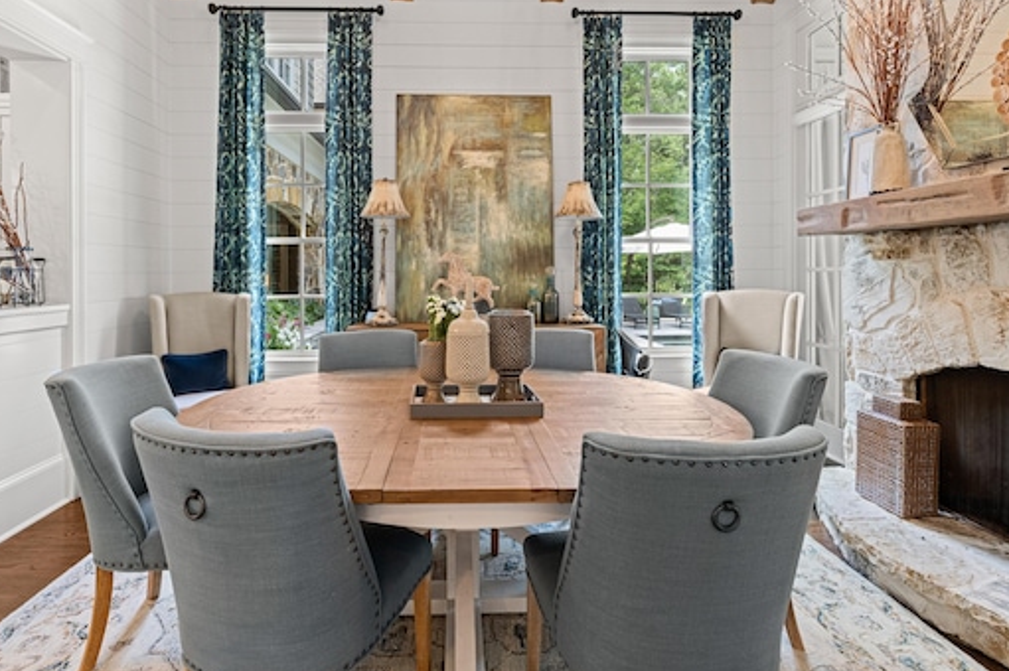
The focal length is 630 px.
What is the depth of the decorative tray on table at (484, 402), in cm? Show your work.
Opposite edges: (408, 404), (543, 403)
Actual size: about 38.6 cm
Apparent size = sqrt((543 - 408)^2 + (404 - 403)^2) = 135 px
Distance = focal length * actual size / apparent size = 630 * 38.6 / 135 = 180.1 cm
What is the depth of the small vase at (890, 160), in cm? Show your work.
Opposite edges: (890, 127), (890, 191)
Actual size: about 25.4 cm
Apparent size = 191 - 127 = 64 px
Distance = focal length * actual size / apparent size = 630 * 25.4 / 64 = 250.0 cm
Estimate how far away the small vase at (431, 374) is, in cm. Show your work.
Opposite edges: (431, 340), (431, 402)
Actual size: about 19.8 cm
Apparent size = 402 - 340 = 62 px
Distance = focal length * actual size / apparent size = 630 * 19.8 / 62 = 201.2 cm
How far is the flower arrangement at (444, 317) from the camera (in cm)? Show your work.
Opposite edges: (443, 296), (443, 340)
Actual size: about 14.4 cm
Apparent size = 340 - 296 = 44 px
Distance = focal length * actual size / apparent size = 630 * 14.4 / 44 = 206.2 cm
